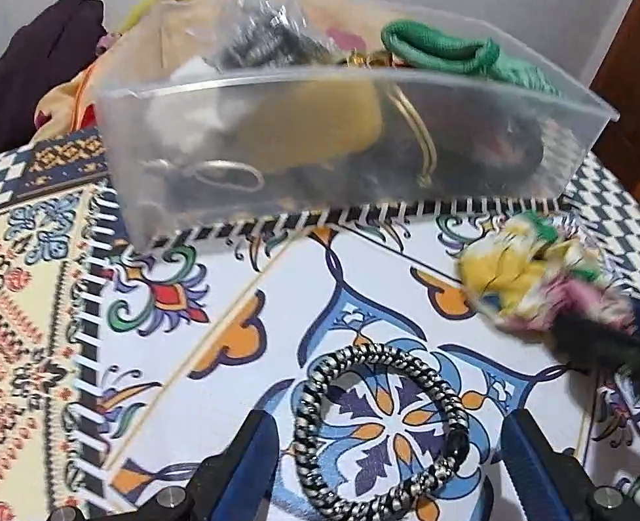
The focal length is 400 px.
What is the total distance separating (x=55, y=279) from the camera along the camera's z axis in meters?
0.16

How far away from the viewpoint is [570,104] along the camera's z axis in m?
0.17

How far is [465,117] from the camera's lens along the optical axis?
164mm

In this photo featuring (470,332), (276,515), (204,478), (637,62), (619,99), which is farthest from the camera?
(619,99)

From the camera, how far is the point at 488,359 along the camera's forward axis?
146 mm

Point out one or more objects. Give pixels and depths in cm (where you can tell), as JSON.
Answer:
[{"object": "braided hair tie", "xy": [383, 434]}, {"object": "patterned cloth", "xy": [181, 363], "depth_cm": 13.7}]

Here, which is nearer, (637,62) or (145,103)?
(145,103)

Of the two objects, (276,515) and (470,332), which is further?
(470,332)

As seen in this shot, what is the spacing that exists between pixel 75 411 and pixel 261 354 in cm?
7.5

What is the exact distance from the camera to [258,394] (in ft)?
0.43

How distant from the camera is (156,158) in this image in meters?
0.14

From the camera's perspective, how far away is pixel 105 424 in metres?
0.12

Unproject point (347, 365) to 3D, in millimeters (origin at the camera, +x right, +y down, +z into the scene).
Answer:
(9, 36, 135)

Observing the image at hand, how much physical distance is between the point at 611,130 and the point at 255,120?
233.4cm

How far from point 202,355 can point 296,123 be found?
0.303 feet

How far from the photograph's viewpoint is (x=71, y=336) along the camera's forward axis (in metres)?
0.14

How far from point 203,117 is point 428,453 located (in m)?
0.14

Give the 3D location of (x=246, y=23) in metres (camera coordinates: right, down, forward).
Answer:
(-0.036, -0.104, 0.154)
